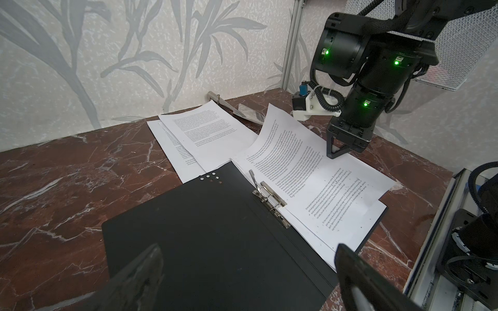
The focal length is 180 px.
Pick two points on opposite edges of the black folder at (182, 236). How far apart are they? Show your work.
True size ≈ 33.9 cm
Opposite edges: (103, 236), (301, 236)
Apparent size = 301 − 103 = 198 px
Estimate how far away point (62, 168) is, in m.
0.39
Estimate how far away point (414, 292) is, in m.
0.27
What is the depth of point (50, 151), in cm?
43.0
